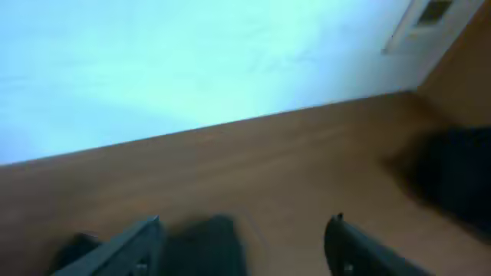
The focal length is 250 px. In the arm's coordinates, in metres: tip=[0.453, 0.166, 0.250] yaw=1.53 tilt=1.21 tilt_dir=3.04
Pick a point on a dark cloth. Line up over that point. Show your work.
Dark cloth: at (205, 244)
Spot straight below the gripper: below the picture
Gap right in the picture ≈ -0.015 m
Gap up in the picture ≈ 0.092 m
Picture right, in the arm's axes = (cos(yaw), sin(yaw)) = (cos(1.53), sin(1.53)) = (0.041, 0.999)
Picture up, in the arm's axes = (-sin(yaw), cos(yaw)) = (-0.999, 0.041)
Move = gap right * picture right + gap up * picture up = -0.015 * (0.041, 0.999) + 0.092 * (-0.999, 0.041) = (-0.093, -0.011) m
Goal = tip + move = (0.453, 0.166) + (-0.093, -0.011) = (0.360, 0.155) m
Distance to move = sqrt((-0.093)^2 + (-0.011)^2) = 0.094 m
Lined up before moving (within 0.02 m)? 0.094 >= 0.02, so no
